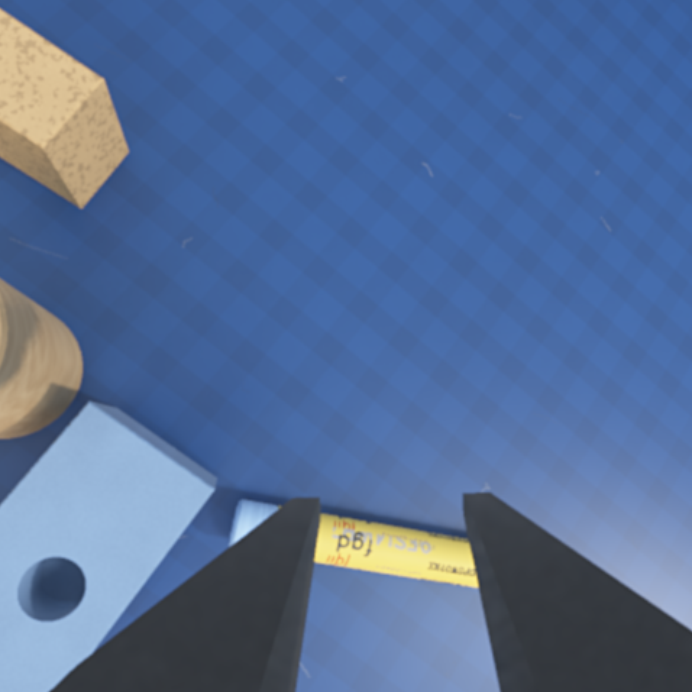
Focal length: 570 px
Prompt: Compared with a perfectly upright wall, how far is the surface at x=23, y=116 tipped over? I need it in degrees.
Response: 90 deg

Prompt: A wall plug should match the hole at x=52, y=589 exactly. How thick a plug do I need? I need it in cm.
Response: 1.7 centimeters

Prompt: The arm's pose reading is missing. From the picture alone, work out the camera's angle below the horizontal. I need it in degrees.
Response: 76 deg

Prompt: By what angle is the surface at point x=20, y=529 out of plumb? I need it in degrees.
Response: 90 deg

